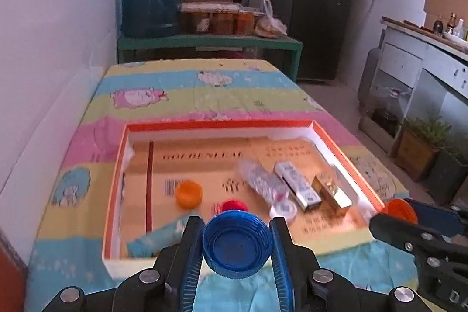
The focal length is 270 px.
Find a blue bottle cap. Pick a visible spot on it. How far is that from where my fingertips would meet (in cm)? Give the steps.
Where the fingertips would meet: at (238, 225), depth ≈ 13.1 cm
Blue bottle cap: at (237, 244), depth ≈ 11.4 cm
Forward = object depth - fingertip depth = 11.4 - 13.1 = -1.7 cm
Right of the fingertips ≈ 0.0 cm
Down from the fingertips ≈ 0.5 cm
Total distance = √(forward² + right² + down²) = √((-1.7)² + 0.0² + 0.5²) = 1.8 cm
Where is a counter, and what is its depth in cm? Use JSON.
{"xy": [458, 74], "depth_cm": 90.3}
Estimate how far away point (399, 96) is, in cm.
142.9
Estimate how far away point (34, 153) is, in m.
0.253
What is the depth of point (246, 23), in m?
1.128
